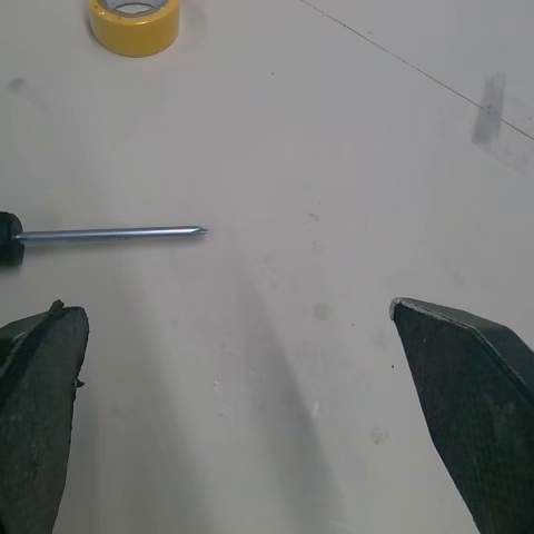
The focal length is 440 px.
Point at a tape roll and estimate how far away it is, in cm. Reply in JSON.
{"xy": [140, 33], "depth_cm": 19.2}
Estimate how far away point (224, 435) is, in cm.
13.0
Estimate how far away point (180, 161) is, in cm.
16.6
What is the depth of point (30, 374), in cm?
6.8
